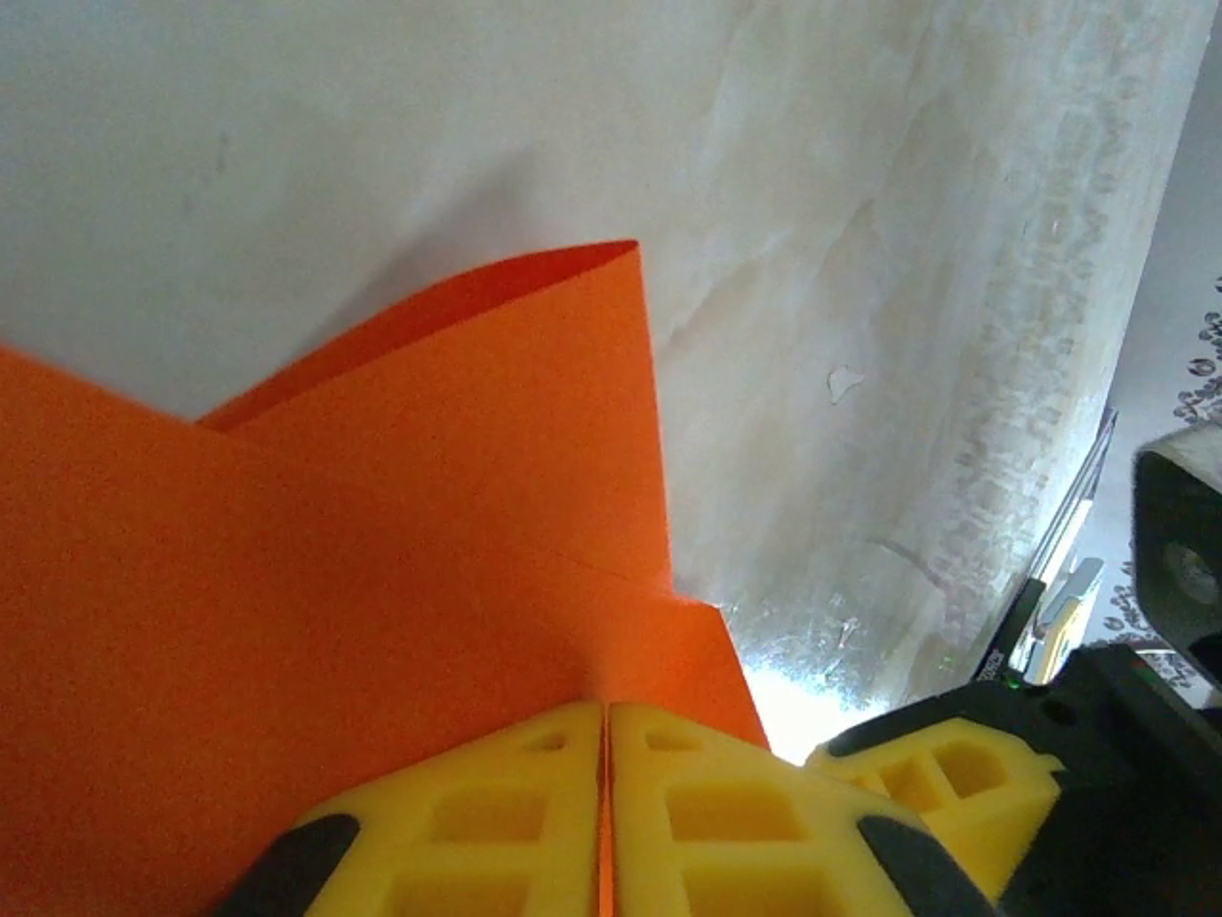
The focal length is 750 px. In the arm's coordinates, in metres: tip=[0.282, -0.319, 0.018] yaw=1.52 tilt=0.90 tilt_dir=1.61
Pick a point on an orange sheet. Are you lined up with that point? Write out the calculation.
Orange sheet: pixel (384, 575)
Spot straight below the gripper: (577, 723)
Offset right in the picture: about -0.028 m
Offset up in the picture: about 0.035 m
Picture right, in the arm's axes = (cos(yaw), sin(yaw)) = (cos(1.52), sin(1.52)) = (0.051, 0.999)
Picture up, in the arm's axes = (-sin(yaw), cos(yaw)) = (-0.999, 0.051)
Move = offset right * picture right + offset up * picture up = -0.028 * (0.051, 0.999) + 0.035 * (-0.999, 0.051) = (-0.036, -0.026) m
New position = tip + move = (0.282, -0.319) + (-0.036, -0.026) = (0.246, -0.345) m
Length of the move = sqrt((-0.036)^2 + (-0.026)^2) = 0.044 m
Lined up (within 0.02 m)? 0.044 >= 0.02, so no
